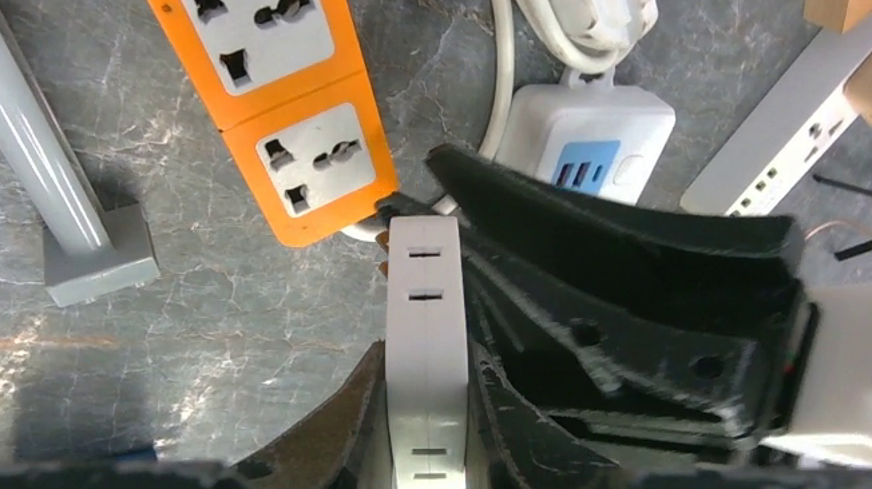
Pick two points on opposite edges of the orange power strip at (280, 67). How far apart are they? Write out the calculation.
True size: about 4.8 cm
Opposite edges: (207, 107), (354, 27)
Apparent size = sqrt((354 - 207)^2 + (107 - 27)^2) = 167 px
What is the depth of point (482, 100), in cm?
24.6
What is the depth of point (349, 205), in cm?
20.9
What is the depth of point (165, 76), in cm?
18.2
